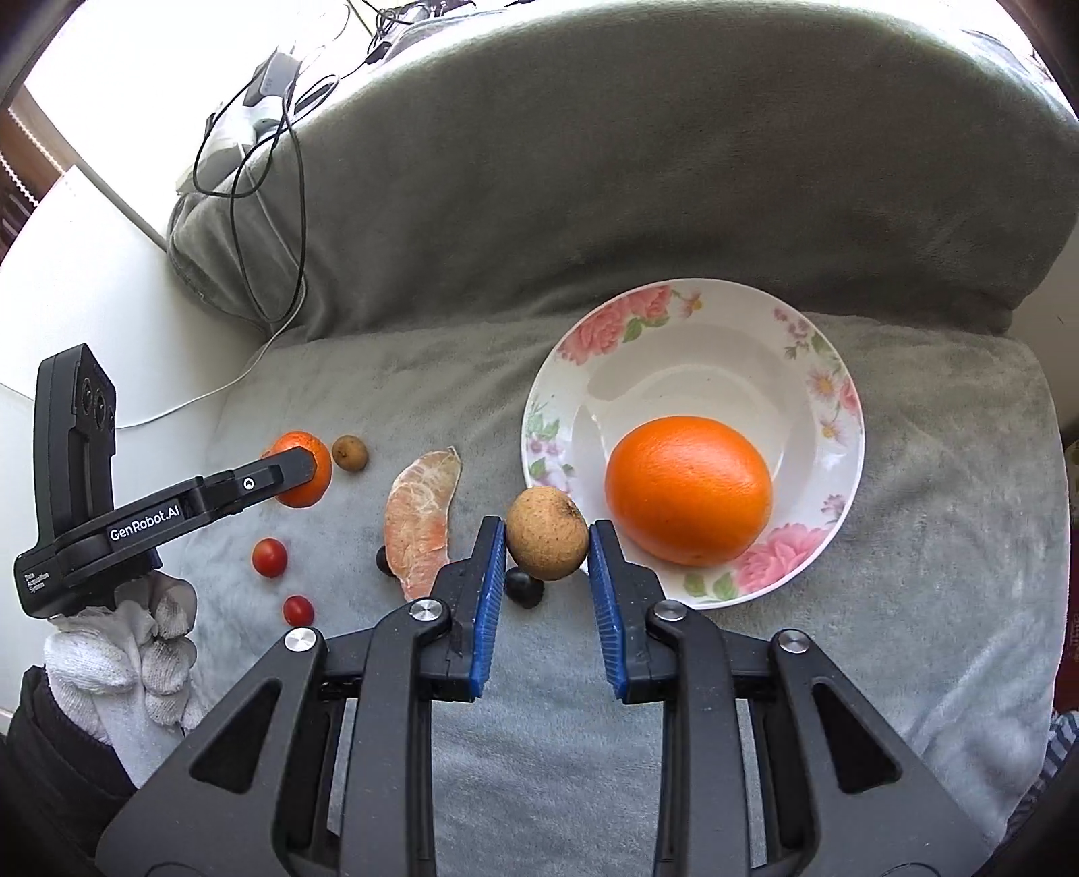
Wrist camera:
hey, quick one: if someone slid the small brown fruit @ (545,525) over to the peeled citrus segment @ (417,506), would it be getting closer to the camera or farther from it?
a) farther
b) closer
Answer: a) farther
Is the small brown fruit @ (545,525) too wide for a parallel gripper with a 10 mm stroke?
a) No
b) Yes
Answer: b) Yes
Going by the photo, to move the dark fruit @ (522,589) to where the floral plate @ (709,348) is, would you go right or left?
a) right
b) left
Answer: a) right
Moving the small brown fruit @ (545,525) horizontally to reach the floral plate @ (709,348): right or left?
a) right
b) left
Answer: a) right
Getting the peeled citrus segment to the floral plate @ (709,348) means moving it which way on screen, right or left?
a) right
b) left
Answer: a) right
